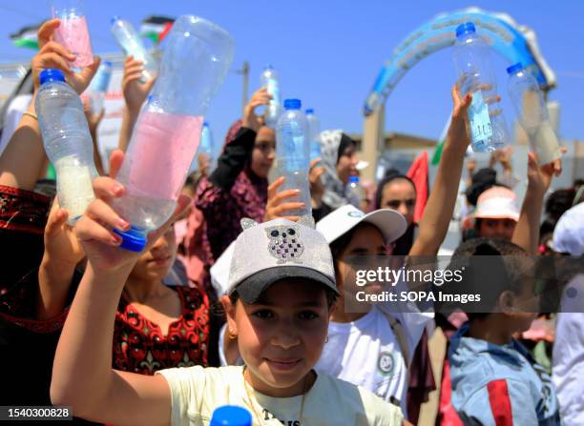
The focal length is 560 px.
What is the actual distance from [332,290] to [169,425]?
597 millimetres

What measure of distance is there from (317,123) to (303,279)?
4.21 m

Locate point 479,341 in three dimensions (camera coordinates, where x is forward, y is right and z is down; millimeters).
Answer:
(2504, 839, 576)

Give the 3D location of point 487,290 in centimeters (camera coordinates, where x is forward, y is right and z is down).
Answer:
(253, 88, 35)

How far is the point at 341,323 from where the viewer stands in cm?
243

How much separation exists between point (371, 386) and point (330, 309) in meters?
0.66

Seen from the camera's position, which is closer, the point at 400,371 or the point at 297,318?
the point at 297,318

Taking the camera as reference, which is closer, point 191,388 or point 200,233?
point 191,388

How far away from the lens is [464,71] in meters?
2.54

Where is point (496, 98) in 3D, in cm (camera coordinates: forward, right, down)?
(265, 97, -54)

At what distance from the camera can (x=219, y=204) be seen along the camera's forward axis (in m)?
4.02

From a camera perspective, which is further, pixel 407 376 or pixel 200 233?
pixel 200 233

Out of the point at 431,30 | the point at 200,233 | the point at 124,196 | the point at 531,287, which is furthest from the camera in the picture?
the point at 431,30

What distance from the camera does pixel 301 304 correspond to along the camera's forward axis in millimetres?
1621

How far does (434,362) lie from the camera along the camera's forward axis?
19.3ft

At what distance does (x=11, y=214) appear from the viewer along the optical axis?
6.23ft

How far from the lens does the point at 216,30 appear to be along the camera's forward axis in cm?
144

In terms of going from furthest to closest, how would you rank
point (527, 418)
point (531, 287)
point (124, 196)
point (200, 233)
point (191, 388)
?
point (200, 233) → point (531, 287) → point (527, 418) → point (191, 388) → point (124, 196)

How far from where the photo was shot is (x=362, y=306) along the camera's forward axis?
2426mm

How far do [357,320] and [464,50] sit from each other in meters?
1.33

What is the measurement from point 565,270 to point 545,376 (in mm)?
554

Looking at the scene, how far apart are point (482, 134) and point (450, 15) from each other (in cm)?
579

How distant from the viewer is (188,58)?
4.60ft
